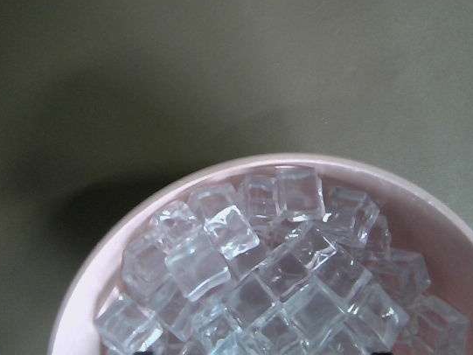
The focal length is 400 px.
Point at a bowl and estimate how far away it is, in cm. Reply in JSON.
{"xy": [466, 275], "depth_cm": 18.6}
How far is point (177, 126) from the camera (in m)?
0.256
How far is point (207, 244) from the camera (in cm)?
20.1
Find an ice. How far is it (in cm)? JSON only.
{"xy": [299, 184], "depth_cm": 20.3}
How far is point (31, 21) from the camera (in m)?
0.250
